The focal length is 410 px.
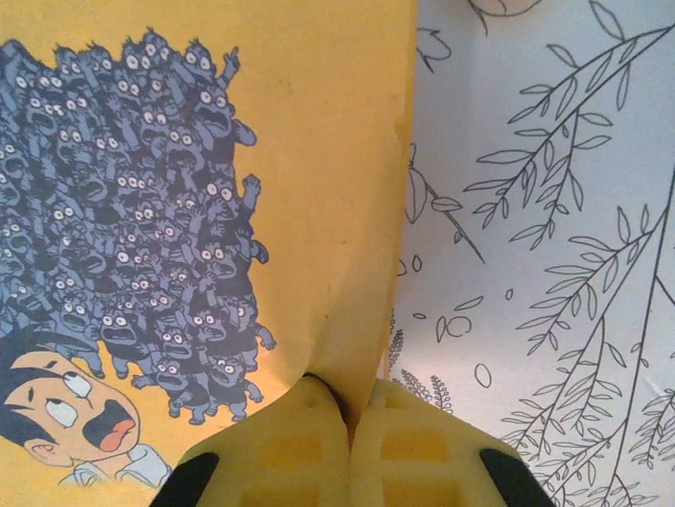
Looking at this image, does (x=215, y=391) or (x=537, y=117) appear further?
(x=215, y=391)

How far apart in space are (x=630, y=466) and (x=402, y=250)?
3.57 inches

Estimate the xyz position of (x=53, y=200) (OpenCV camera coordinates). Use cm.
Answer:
(-6.4, -1.2, 9.1)

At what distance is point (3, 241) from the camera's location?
0.311ft

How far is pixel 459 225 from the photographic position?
88 millimetres

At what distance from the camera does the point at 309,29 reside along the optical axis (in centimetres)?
7.5

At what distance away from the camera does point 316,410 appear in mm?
77

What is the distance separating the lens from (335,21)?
7.4 cm

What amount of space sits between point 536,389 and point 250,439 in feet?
0.245

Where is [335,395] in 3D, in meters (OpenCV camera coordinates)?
(-0.001, 0.029, 0.084)

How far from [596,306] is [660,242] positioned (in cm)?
1.9

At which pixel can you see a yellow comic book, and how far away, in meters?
(211, 211), 0.089 meters

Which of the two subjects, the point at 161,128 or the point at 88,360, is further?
the point at 88,360

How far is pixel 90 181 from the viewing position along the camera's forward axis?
0.089 meters

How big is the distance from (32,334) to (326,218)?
0.083 meters

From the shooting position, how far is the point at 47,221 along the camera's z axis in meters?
0.093

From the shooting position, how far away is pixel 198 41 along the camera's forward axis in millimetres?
77

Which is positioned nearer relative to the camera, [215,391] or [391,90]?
[391,90]
